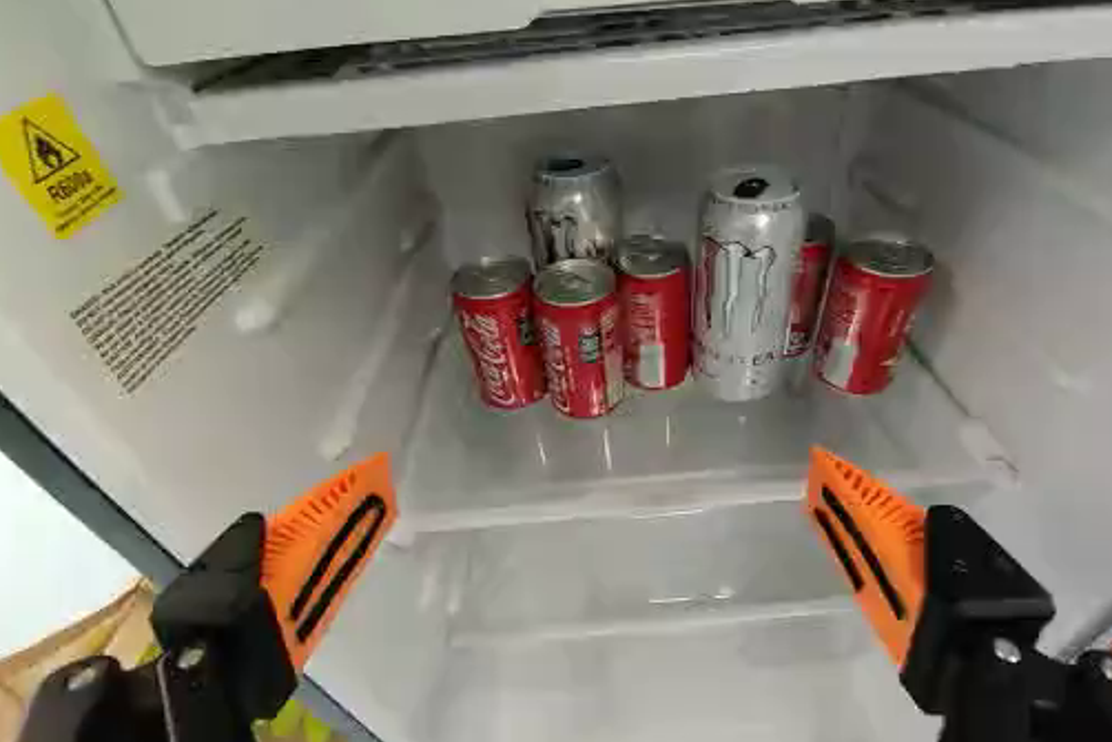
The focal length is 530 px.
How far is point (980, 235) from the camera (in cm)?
32.9
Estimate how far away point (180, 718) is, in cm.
9.2
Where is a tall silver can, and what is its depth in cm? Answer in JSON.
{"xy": [749, 291], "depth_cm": 31.9}
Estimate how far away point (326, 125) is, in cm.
18.9
